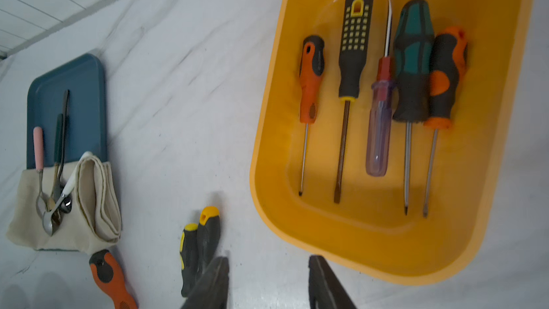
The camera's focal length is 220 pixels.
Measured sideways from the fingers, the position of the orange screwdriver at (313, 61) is 1.7 in to the right.
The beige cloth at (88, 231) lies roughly 13.5 in from the fingertips.
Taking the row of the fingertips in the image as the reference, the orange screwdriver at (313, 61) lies above it.
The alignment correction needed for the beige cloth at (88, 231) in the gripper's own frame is 10.1 in to the left and 6.2 in down.
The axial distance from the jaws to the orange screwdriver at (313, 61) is 6.7 in.
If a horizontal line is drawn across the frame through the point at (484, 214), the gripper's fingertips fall below it.
